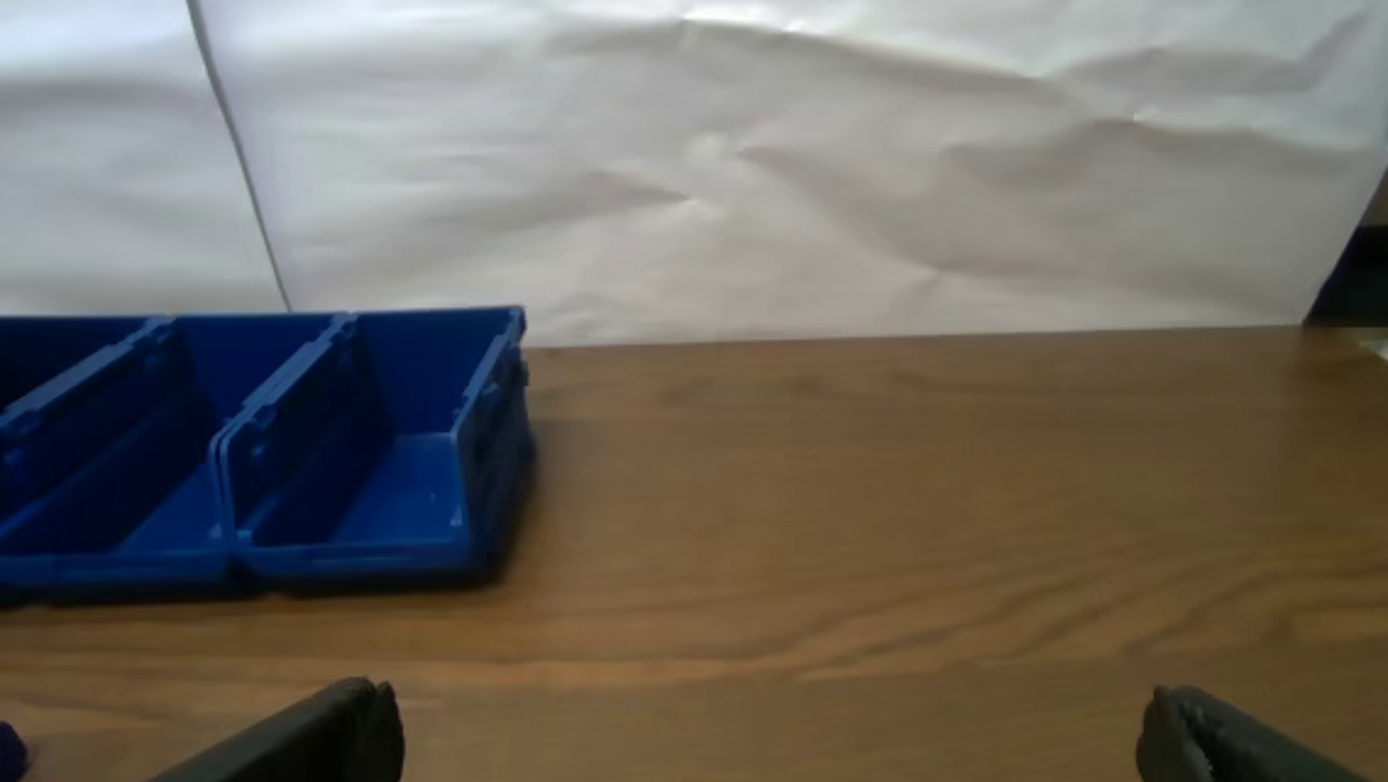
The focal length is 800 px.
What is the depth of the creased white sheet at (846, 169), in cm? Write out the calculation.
Physical size ~ 80.5 cm
Endpoints: (252, 169), (1381, 169)
Apparent size = 1381 - 252 = 1129 px
Distance from the camera = focal length * physical size / apparent size = 800 * 80.5 / 1129 = 57.0 cm
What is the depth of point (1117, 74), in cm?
54.7
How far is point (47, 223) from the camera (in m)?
0.522
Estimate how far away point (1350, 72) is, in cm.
56.4
